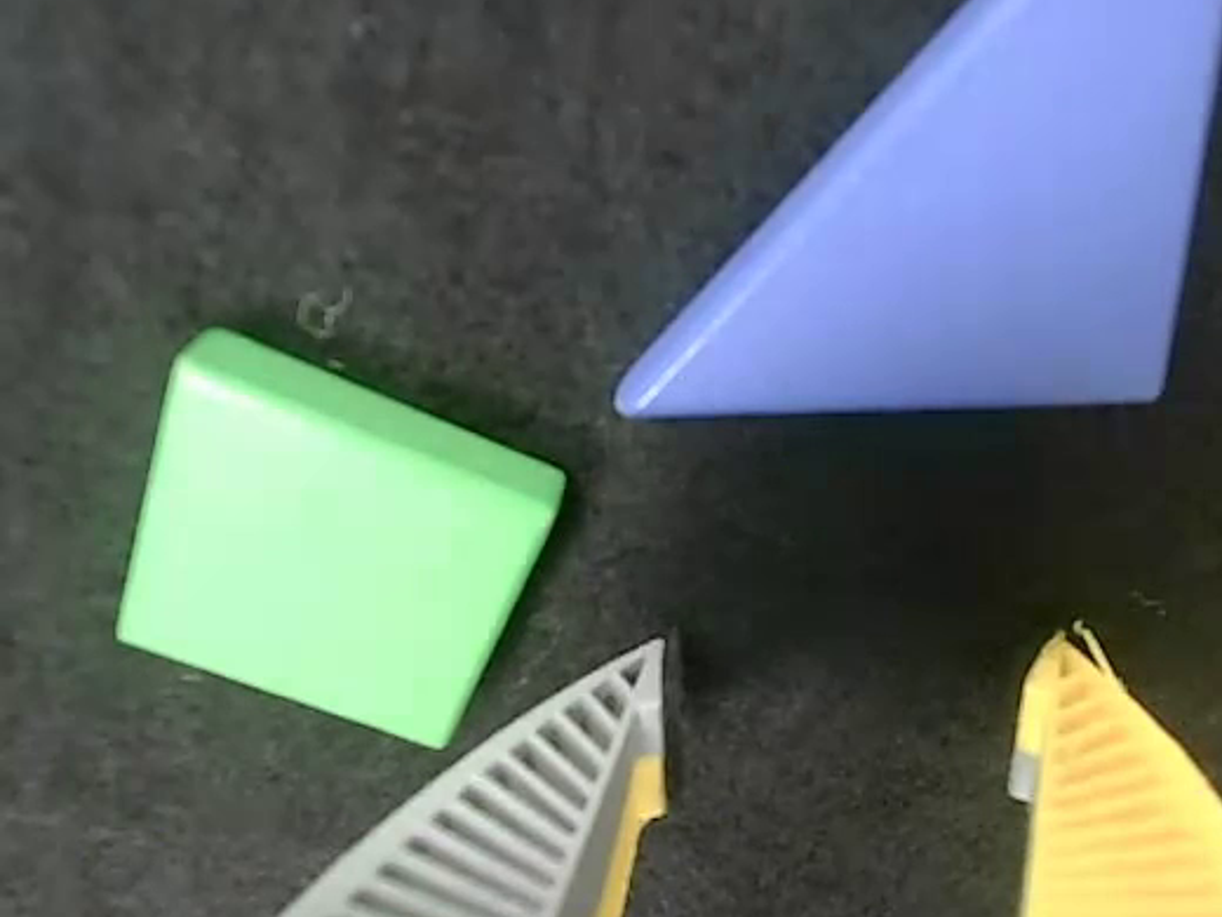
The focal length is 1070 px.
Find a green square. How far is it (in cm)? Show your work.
Position in the image: (330, 530)
Edge pixels: (148, 477), (514, 604)
Size in the image = sqrt((514 - 148)^2 + (604 - 477)^2) = 387 px
Real size ≈ 3.5 cm
Distance from the camera = focal length * real size / size in the image = 1070 * 3.5 / 387 = 9.7 cm
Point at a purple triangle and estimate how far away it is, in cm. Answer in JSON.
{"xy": [988, 219], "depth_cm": 8.5}
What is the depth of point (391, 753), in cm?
12.9
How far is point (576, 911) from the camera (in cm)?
9.0
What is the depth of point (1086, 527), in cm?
11.0
